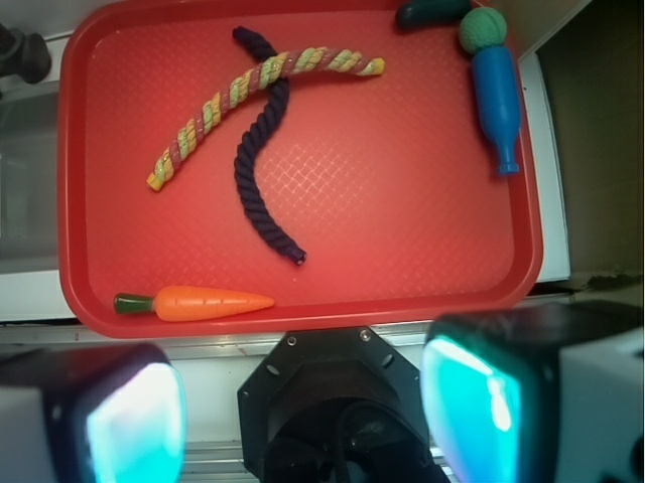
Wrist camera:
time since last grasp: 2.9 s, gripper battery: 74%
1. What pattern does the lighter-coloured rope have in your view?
Multicoloured spiral twists
2. Is point [584, 79] at a shallower depth than point [39, 288]?
Yes.
3. How much is the distance from the tray at [403, 243] to the ball at [482, 28]?
Roughly 19.8 cm.
4. What's the distance to the tray at [403, 243] from the camera position?
Roughly 29.5 cm.
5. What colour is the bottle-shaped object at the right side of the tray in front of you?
Blue
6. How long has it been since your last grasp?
2.9 s
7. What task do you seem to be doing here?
Picking up objects from a tray
8. Looking at this photo, what's the depth of the ball at [482, 28]?
Roughly 26.9 cm.
